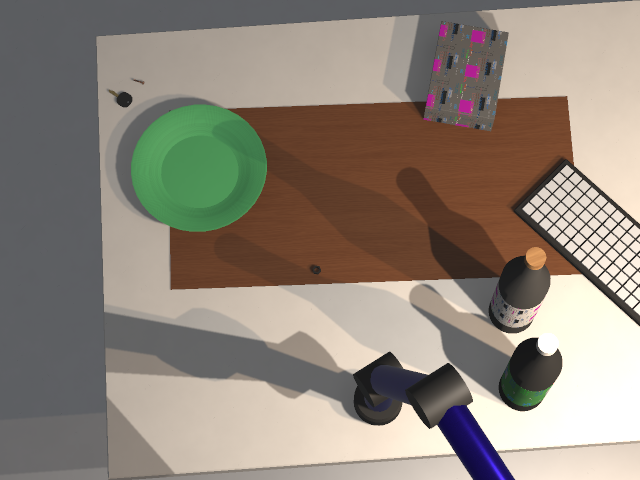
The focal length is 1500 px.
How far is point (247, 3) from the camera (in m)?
3.418
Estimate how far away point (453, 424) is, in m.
1.902
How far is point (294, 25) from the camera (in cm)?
263.4
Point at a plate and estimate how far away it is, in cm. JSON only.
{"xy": [198, 168], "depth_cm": 254.6}
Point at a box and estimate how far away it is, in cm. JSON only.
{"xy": [466, 76], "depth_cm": 254.1}
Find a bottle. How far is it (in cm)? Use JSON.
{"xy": [531, 372], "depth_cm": 222.3}
